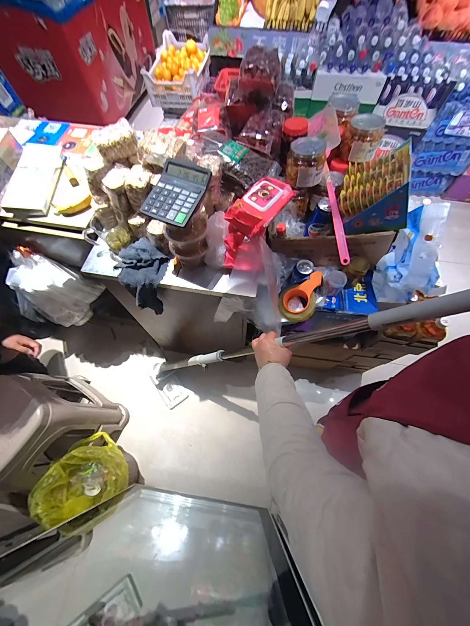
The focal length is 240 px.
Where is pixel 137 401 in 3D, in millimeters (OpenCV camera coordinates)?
(-510, 463, 1260)

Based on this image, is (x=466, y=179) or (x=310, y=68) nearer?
(x=310, y=68)

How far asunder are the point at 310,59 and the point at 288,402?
1.977 m

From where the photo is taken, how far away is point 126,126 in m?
0.566

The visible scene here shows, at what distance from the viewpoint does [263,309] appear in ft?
2.384

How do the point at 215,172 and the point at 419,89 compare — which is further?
the point at 419,89

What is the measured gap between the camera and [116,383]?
4.175ft

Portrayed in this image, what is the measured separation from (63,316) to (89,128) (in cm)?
73.0

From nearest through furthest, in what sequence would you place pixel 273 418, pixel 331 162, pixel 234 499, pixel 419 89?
pixel 273 418 → pixel 331 162 → pixel 234 499 → pixel 419 89

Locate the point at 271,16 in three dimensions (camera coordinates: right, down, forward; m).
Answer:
(0.233, -1.881, 1.532)

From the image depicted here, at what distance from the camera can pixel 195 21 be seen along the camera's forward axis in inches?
66.28

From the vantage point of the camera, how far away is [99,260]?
694 mm

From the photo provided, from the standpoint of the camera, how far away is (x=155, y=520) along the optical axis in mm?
982

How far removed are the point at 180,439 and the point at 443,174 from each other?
93.37 inches

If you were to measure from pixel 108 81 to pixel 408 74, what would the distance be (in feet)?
7.233

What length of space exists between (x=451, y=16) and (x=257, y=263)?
63.67 inches

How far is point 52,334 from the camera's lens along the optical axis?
1.304 m

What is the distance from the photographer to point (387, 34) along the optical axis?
1.163 m

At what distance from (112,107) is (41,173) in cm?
195.4

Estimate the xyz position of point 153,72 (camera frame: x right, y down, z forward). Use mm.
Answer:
(-559, -1645, 1652)

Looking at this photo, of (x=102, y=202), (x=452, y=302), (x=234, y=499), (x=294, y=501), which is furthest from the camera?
(x=234, y=499)

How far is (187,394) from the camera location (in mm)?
1256
